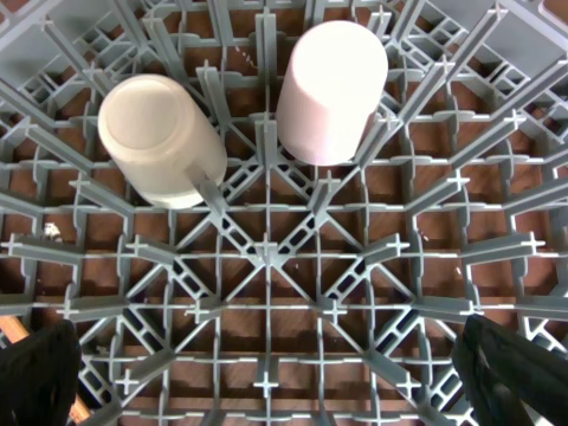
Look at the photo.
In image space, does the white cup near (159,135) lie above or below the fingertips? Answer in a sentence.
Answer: The white cup near (159,135) appears above the fingertips in the picture.
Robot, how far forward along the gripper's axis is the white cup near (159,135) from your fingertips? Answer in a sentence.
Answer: In the gripper's forward direction, the gap from the tips to the white cup near (159,135) measures 0.144 m.
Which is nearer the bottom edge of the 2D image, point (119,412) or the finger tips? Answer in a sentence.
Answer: Point (119,412) is closer to the bottom edge than the finger tips.
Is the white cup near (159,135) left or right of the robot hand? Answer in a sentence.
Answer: In this image, the white cup near (159,135) sits on the gripper's left.
